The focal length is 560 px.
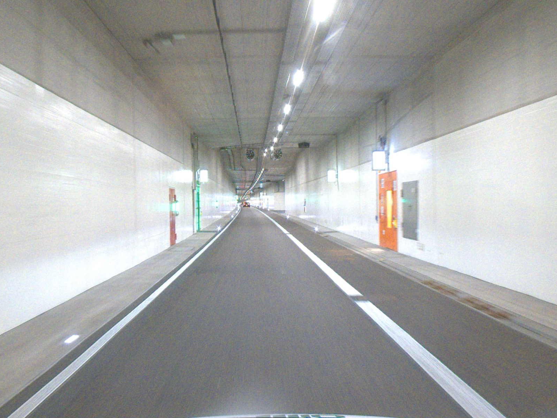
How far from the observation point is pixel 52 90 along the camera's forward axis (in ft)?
26.8

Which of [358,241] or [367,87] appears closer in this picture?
[367,87]

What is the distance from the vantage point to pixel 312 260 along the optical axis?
15.4 meters

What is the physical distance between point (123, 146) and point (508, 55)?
318 inches

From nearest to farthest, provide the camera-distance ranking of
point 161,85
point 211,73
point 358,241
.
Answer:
1. point 211,73
2. point 161,85
3. point 358,241

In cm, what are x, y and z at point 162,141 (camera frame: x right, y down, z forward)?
(-376, -206, 1807)

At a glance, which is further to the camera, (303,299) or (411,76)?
(411,76)

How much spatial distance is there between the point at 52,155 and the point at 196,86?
376 inches

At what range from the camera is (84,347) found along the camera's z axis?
235 inches

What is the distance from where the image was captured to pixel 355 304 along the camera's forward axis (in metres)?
8.71

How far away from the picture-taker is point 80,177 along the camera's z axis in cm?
947

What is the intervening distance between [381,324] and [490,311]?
6.77 ft

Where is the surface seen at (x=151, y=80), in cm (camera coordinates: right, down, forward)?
(-367, -352, 1611)

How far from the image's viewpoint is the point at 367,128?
22473 millimetres

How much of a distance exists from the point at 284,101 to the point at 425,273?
9.66 metres

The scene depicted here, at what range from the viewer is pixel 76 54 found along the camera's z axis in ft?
30.5

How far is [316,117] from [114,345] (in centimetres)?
1902

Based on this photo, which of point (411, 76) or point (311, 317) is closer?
point (311, 317)

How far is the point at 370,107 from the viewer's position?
21640mm

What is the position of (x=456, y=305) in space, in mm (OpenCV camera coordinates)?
(2770, 1433, 8812)

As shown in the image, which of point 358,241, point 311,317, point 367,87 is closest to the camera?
point 311,317

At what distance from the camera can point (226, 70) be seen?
15.3 metres

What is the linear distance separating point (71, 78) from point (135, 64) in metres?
5.14
